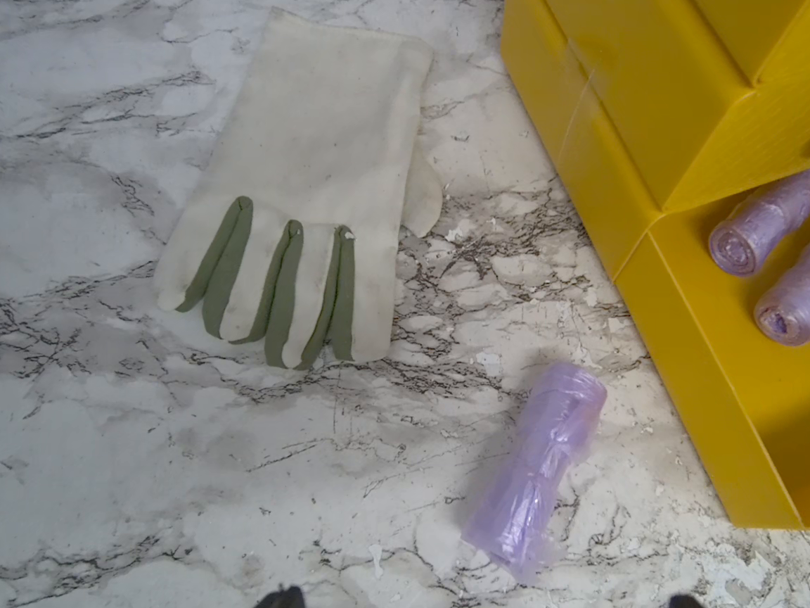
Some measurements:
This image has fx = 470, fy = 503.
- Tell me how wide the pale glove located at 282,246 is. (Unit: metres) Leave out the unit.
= 0.154
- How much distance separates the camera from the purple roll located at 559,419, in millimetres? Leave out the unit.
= 251
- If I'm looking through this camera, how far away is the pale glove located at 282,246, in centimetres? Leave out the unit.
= 30.0
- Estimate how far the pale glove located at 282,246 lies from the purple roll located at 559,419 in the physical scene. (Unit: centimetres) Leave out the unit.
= 19.8
